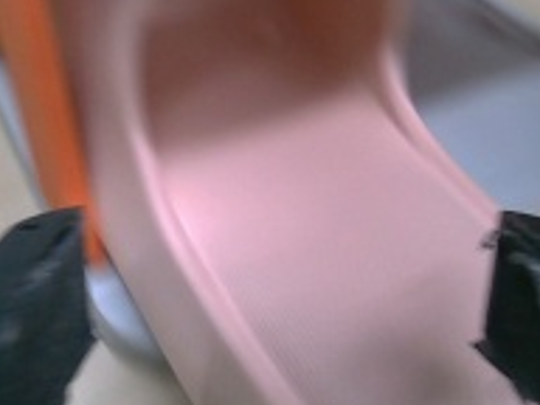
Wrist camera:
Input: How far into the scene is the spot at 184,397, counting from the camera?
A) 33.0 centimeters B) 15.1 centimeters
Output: B
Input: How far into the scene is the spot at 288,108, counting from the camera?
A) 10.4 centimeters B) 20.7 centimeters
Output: B
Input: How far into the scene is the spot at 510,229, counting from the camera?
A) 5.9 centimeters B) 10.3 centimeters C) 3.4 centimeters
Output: B
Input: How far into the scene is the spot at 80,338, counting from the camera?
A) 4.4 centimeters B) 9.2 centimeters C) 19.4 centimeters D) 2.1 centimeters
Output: B
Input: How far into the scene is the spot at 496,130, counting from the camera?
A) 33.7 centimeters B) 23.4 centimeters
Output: B
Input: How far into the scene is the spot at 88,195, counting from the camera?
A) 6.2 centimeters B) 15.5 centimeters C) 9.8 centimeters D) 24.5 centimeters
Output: B
